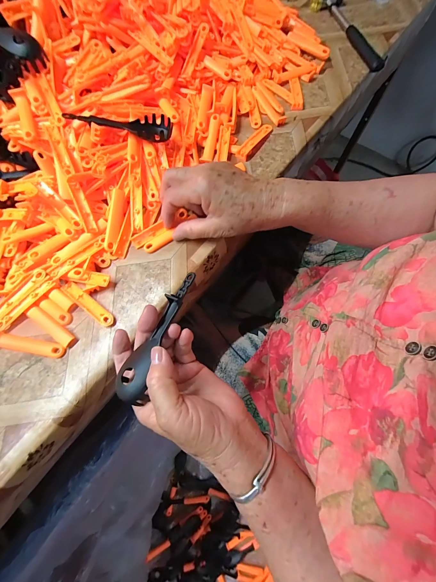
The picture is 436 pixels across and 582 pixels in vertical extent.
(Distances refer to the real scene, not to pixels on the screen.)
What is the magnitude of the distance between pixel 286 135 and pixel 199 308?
12.02 inches

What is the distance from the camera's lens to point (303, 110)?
39.5cm

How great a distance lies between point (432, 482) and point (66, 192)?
0.411m

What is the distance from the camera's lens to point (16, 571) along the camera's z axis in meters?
0.434

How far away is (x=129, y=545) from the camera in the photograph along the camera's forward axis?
632 millimetres

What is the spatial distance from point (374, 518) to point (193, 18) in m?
0.632

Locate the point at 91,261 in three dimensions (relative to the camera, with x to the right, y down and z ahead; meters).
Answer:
(-0.146, -0.034, 0.294)

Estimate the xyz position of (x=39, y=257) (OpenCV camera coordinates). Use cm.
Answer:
(-20.3, -3.8, 28.9)

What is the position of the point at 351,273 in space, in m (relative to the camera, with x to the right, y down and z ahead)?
(0.171, -0.023, 0.327)

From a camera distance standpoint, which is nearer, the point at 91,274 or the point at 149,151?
the point at 91,274

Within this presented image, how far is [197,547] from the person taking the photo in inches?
29.46

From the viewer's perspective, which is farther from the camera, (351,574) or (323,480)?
(323,480)

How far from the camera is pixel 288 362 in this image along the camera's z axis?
36.7 cm

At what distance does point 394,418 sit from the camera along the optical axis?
0.184 metres

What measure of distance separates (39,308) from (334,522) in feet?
1.088

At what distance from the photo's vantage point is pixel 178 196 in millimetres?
270

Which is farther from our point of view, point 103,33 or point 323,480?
point 103,33

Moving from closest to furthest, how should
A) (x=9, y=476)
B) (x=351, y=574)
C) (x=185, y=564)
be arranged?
1. (x=351, y=574)
2. (x=9, y=476)
3. (x=185, y=564)

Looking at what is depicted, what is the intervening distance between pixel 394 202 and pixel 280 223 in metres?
0.123

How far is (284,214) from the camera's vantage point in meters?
0.269

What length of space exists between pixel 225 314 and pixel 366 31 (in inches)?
23.52

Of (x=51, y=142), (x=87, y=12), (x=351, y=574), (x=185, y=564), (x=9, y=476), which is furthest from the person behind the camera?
(x=185, y=564)

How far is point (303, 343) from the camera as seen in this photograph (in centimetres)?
31.0
